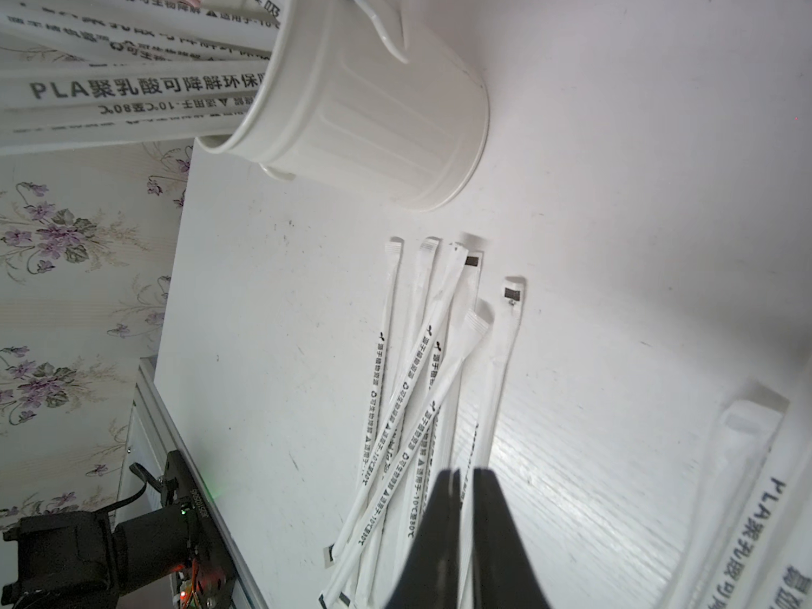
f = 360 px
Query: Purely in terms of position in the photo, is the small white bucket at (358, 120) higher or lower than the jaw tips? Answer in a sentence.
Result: In the photo, the small white bucket at (358, 120) appears higher than the jaw tips.
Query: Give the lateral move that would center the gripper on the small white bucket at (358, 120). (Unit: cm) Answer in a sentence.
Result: Measured left/right from the fingertips, the small white bucket at (358, 120) sits 4.2 centimeters left.
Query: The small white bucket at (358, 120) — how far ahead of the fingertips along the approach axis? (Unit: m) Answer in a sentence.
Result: The remaining forward travel before the fingers are even with the small white bucket at (358, 120) is 0.098 meters.
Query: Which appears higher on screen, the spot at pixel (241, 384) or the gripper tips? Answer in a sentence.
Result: The spot at pixel (241, 384) is higher in the picture.
